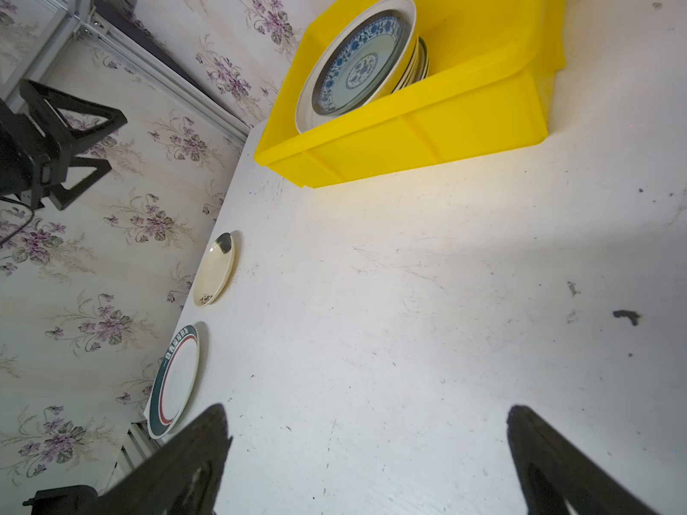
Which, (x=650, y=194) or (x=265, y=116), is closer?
(x=650, y=194)

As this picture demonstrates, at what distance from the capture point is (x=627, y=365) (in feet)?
0.496

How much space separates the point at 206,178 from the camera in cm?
82.3

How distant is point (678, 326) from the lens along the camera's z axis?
0.142m

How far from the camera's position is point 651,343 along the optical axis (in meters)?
0.147

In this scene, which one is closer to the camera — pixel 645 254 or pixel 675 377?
pixel 675 377

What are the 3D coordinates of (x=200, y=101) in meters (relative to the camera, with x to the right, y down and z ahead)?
(-0.375, -0.386, 0.794)

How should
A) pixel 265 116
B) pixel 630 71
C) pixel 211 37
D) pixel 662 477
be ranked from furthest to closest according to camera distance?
1. pixel 265 116
2. pixel 211 37
3. pixel 630 71
4. pixel 662 477

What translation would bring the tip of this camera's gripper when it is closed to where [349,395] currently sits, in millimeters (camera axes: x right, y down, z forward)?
(1, 76, 186)

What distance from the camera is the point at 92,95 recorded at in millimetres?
671

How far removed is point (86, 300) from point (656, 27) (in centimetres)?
92.1

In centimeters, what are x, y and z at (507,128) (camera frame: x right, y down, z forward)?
(13.2, -9.6, 22.1)

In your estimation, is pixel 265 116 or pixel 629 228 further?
pixel 265 116

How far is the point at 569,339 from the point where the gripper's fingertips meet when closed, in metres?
0.159

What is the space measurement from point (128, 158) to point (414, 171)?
0.707 m

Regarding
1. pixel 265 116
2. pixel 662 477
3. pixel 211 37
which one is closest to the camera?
pixel 662 477

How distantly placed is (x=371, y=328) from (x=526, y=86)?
22.3 cm

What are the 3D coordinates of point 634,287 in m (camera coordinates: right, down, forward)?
(0.174, 0.017, 0.159)

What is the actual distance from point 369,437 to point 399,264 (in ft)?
0.492

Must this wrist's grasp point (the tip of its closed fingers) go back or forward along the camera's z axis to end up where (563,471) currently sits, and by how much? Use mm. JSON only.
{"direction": "back", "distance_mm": 30}

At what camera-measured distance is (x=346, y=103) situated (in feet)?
1.192

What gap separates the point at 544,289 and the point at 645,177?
9.2 centimetres

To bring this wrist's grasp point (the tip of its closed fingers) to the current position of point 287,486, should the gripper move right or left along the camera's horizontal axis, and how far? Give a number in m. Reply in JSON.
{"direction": "left", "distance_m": 0.061}

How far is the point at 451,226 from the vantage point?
0.865 feet

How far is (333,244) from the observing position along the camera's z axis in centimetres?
38.1

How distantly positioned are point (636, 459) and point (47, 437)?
2.868 ft

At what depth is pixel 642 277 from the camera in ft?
0.519
